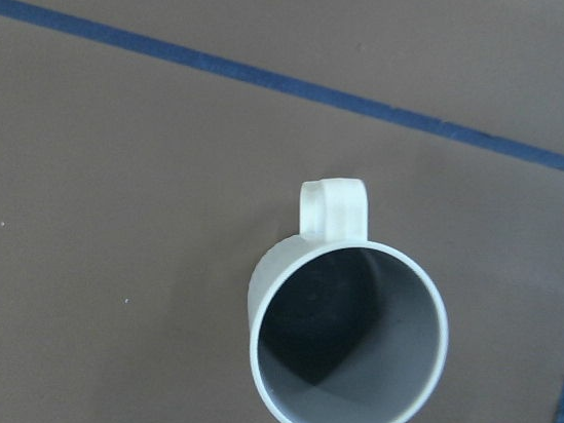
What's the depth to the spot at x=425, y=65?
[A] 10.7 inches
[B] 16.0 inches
[A]
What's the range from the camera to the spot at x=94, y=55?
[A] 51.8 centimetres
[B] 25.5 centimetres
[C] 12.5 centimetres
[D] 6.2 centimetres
[B]
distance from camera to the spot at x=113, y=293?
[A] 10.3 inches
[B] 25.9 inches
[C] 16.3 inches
[A]
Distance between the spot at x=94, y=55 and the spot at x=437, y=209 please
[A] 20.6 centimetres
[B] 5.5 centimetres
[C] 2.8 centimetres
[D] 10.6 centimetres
[A]
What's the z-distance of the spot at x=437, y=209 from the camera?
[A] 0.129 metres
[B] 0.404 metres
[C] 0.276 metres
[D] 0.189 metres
[C]
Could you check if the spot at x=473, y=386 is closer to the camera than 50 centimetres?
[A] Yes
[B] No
[A]
